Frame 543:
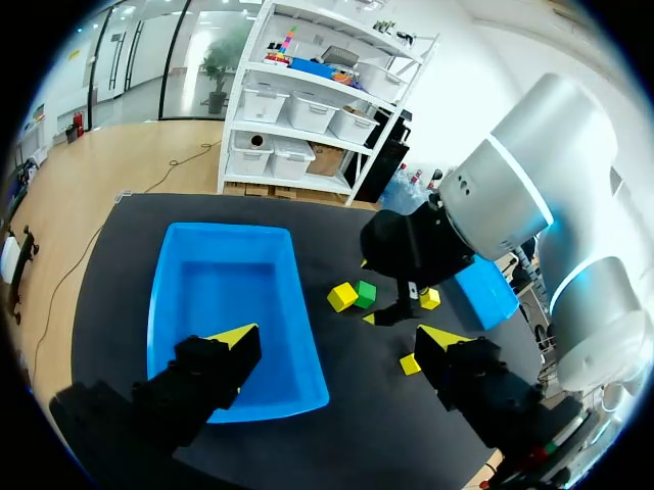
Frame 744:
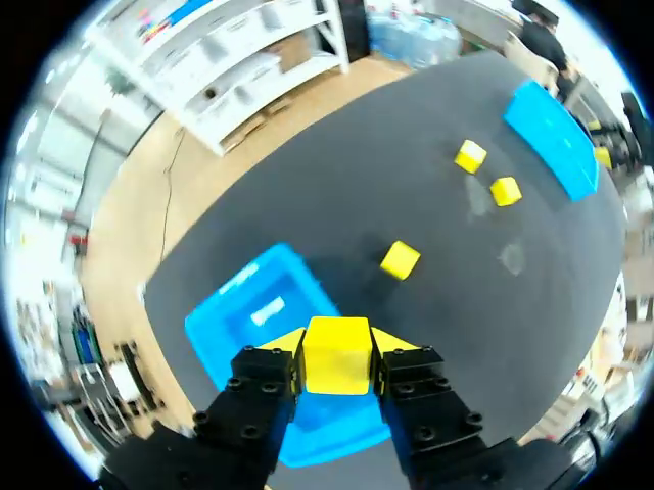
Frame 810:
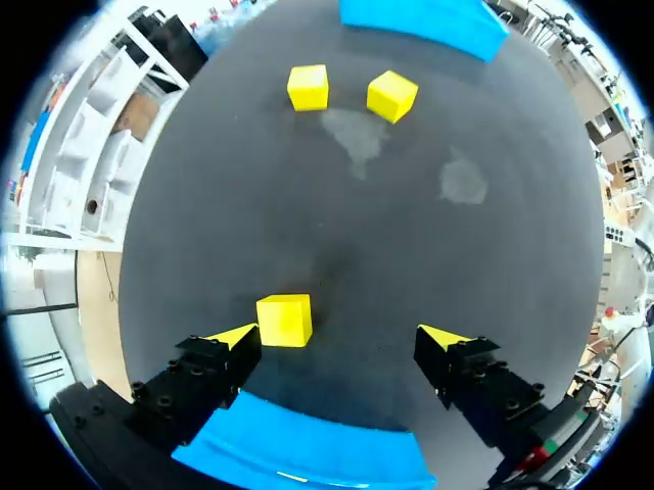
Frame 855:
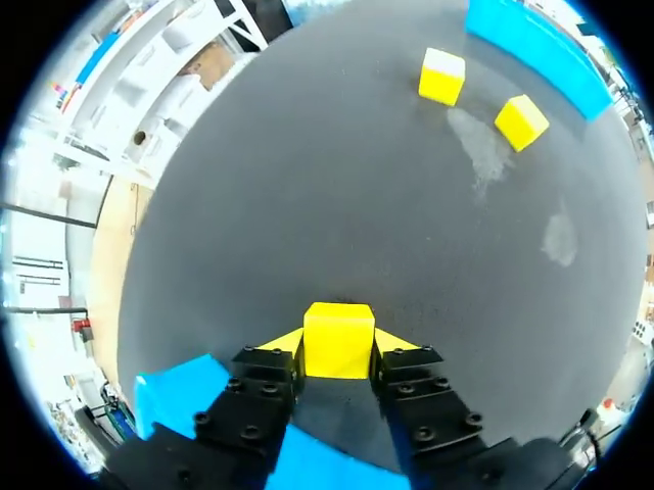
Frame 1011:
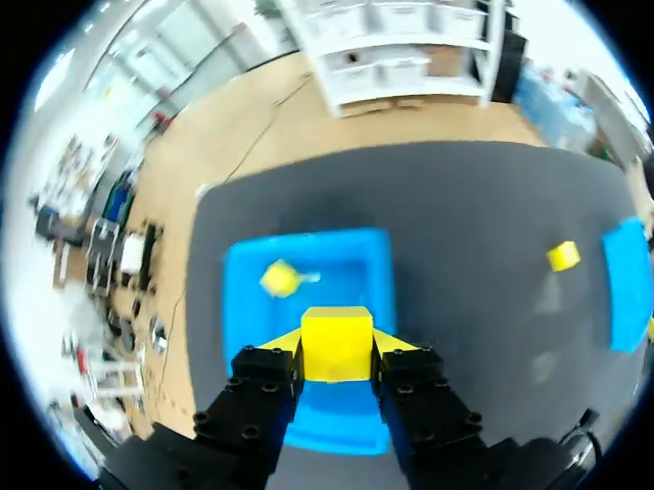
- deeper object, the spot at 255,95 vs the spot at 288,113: the spot at 255,95
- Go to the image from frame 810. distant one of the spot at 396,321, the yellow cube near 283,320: the spot at 396,321
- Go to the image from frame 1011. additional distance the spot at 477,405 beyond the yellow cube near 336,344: 7.6 centimeters
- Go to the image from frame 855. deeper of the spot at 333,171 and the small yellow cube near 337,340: the spot at 333,171
